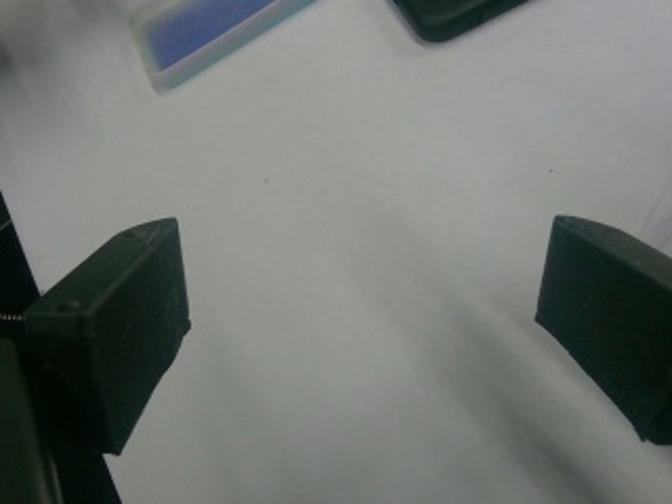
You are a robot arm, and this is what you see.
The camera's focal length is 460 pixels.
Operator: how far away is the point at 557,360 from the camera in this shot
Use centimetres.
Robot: Estimated at 13.3cm.
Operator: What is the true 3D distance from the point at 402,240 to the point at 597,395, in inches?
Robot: Roughly 3.0in in a straight line.
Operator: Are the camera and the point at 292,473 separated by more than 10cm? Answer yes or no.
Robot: Yes.
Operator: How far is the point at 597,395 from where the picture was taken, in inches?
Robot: It's 5.0in away.
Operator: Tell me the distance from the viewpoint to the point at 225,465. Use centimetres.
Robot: Depth: 15.0cm.
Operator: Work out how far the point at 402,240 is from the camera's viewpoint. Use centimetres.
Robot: Estimated at 16.6cm.
